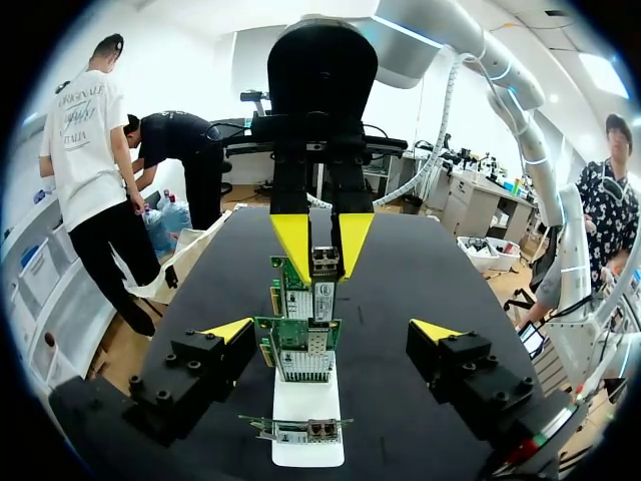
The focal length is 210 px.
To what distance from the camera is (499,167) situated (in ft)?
6.77

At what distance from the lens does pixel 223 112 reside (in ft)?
7.67

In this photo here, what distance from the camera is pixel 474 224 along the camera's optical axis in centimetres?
167.8

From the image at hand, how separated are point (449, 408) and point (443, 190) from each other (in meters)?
2.29

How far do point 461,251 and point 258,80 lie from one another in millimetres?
3094

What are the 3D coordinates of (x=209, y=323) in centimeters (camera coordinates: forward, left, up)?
(28.8, 19.7, -12.7)

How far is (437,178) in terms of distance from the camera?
211.4 cm

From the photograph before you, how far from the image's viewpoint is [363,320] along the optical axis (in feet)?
1.08

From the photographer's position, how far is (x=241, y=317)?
31.0 centimetres

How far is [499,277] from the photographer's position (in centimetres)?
165.7

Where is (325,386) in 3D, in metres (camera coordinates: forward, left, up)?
(0.225, 0.007, -0.179)

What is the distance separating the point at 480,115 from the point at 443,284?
3.24 meters

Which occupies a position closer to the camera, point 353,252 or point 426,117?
point 353,252

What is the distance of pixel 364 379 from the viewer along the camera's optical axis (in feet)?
0.79

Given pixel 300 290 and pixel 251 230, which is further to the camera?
pixel 251 230

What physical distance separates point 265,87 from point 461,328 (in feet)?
10.42

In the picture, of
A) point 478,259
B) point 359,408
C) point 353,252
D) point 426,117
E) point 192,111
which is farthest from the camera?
point 426,117

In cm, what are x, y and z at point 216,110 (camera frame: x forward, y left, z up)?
(230.2, 166.7, 197.7)

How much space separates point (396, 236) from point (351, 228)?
46.8cm

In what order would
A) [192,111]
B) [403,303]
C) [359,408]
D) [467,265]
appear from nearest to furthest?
1. [359,408]
2. [403,303]
3. [467,265]
4. [192,111]

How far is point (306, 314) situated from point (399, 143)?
21.5cm

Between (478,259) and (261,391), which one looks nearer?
(261,391)

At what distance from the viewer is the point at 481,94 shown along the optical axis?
1873mm
